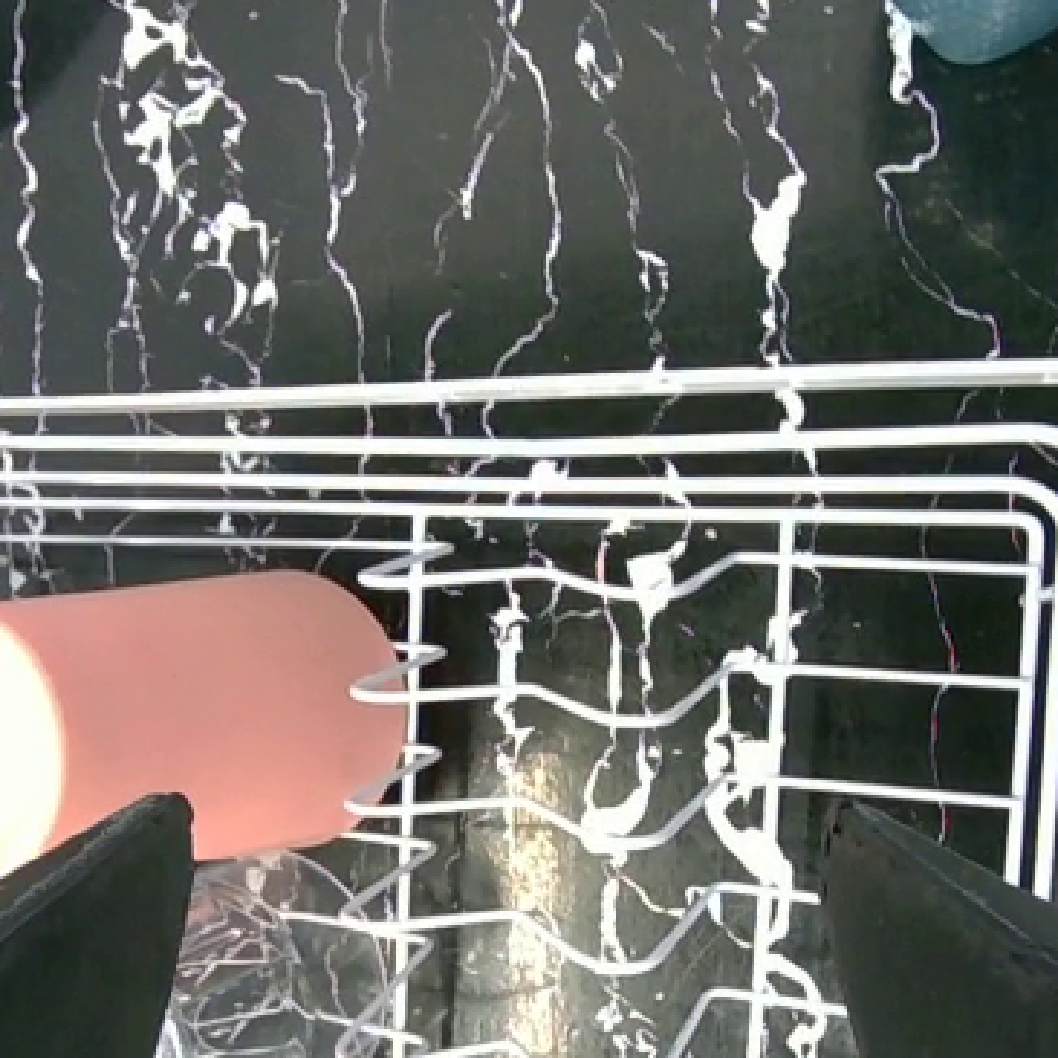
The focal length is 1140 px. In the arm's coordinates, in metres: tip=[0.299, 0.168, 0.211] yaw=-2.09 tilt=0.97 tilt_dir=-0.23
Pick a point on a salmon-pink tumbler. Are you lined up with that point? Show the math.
Salmon-pink tumbler: pixel (15, 718)
Going straight down, the gripper lands at: (764, 777)
Error right in the image ≈ -0.125 m
Error up in the image ≈ 0.016 m
Image right, in the arm's axes = (cos(yaw), sin(yaw)) = (cos(-2.09), sin(-2.09)) = (-0.496, -0.868)
Image up, in the arm's axes = (-sin(yaw), cos(yaw)) = (0.868, -0.496)
Move = error right × image right + error up × image up = -0.125 × (-0.496, -0.868) + 0.016 × (0.868, -0.496) = (0.076, 0.101) m
Target = tip + move = (0.299, 0.168) + (0.076, 0.101) = (0.375, 0.269) m
Distance to move = √(0.076² + 0.101²) = 0.126 m
Lined up (within 0.02 m)? 0.126 ≥ 0.02, so no
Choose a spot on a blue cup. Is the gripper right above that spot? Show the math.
Blue cup: pixel (972, 21)
Going straight down, the gripper lands at: (764, 777)
Error right in the image ≈ 0.061 m
Error up in the image ≈ 0.193 m
Image right, in the arm's axes = (cos(yaw), sin(yaw)) = (cos(-2.09), sin(-2.09)) = (-0.496, -0.868)
Image up, in the arm's axes = (-sin(yaw), cos(yaw)) = (0.868, -0.496)
Move = error right × image right + error up × image up = 0.061 × (-0.496, -0.868) + 0.193 × (0.868, -0.496) = (0.137, -0.149) m
Target = tip + move = (0.299, 0.168) + (0.137, -0.149) = (0.436, 0.019) m
Distance to move = √(0.137² + (-0.149)²) = 0.202 m
Lined up (within 0.02 m)? 0.202 ≥ 0.02, so no
